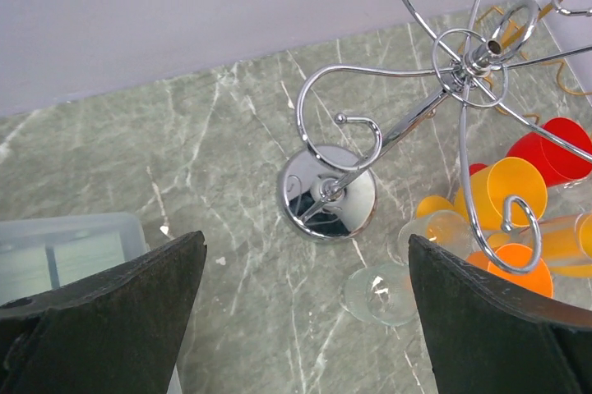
**Question:** Along the gripper's pointing direction, how far is the fingertip plane from the rack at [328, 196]? Measure in mm.
**Answer:** 231 millimeters.

**Question:** Does reaching the rack mean moving the hand left or right?
**Answer:** Right.

**Question:** Does reaching the yellow cup at [510, 176] mean moving the hand left or right?
**Answer:** Right.

**Question:** The yellow cup at [510, 176]: how far in front of the fingers, along the direction the hand points? Measure in mm.
**Answer:** 223 millimeters.

